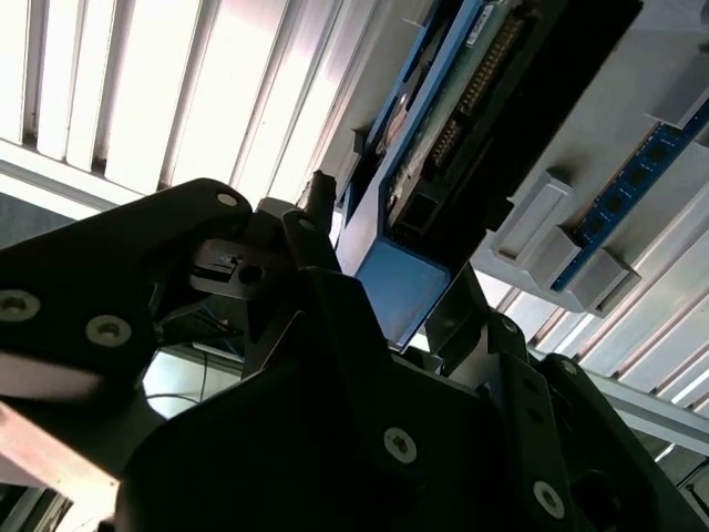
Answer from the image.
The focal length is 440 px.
I wonder if the spot at (162, 140) is further away from the camera than the spot at (284, 325).
Answer:
yes
I wonder if the spot at (108, 170) is further away from the camera than the spot at (421, 185).
Answer:
yes
I wonder if the spot at (331, 248) is further away from the camera than the spot at (202, 29).
Answer:
no
Q: distance between the spot at (121, 338) and the spot at (421, 185) in mm? Digits only.
Answer:
71
